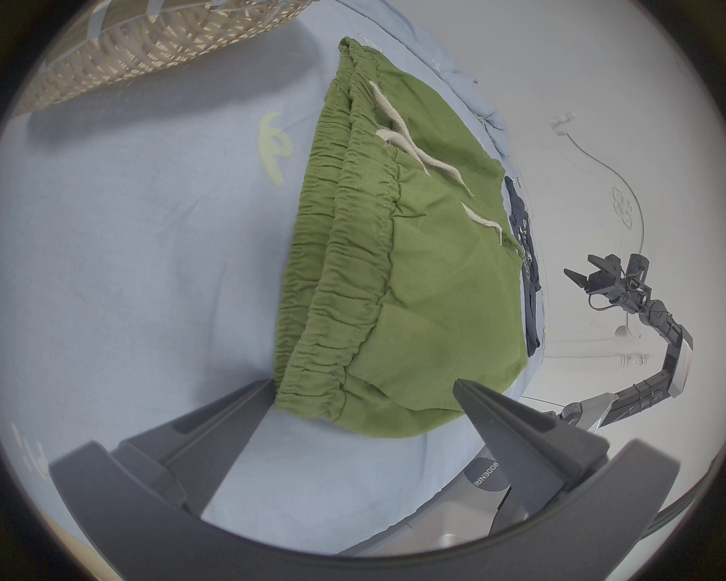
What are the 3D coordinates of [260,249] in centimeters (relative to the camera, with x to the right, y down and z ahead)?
(-4.9, -2.0, 8.6)

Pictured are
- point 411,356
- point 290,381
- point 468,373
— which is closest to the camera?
point 290,381

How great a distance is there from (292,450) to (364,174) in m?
0.148

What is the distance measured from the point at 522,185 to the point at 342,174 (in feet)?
4.450

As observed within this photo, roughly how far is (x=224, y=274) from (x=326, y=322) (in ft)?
0.165

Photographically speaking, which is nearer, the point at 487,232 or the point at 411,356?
the point at 411,356

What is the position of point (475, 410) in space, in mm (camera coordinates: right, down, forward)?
(49, 53, 71)

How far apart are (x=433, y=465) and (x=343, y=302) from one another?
0.192 metres

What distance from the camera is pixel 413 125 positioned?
14.2 centimetres

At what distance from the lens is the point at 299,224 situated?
9.6 centimetres

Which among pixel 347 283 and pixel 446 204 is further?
pixel 446 204

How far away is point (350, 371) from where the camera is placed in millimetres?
93

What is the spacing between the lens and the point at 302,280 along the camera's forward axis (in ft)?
0.303

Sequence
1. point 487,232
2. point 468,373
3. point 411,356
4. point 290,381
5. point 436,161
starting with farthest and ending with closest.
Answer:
1. point 487,232
2. point 436,161
3. point 468,373
4. point 411,356
5. point 290,381

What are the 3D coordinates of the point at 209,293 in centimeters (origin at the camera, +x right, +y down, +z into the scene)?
(-6.6, 0.1, 7.0)

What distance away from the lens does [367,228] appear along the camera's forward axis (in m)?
0.091

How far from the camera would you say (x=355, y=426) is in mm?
92

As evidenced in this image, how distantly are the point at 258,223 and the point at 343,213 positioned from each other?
1.67 inches

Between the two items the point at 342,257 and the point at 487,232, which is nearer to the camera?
the point at 342,257

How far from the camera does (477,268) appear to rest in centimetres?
12.5

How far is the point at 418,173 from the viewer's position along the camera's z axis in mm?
110

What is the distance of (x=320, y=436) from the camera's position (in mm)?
90

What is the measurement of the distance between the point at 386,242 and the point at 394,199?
2.7 cm
